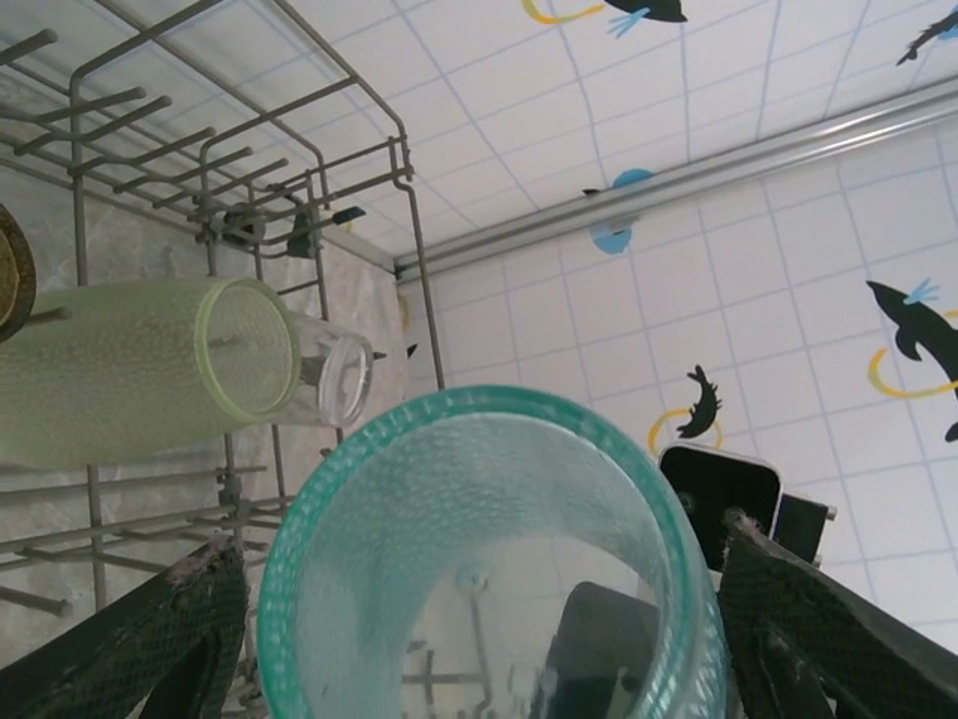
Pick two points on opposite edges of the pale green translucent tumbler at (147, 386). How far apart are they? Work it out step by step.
Physical span ≈ 6.8 cm
Edge pixels: (137, 283), (154, 451)
Span in pixels = √((154 - 137)² + (451 - 283)²) = 169 px
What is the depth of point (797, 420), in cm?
63.1
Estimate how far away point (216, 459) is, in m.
0.40
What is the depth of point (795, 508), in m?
0.21
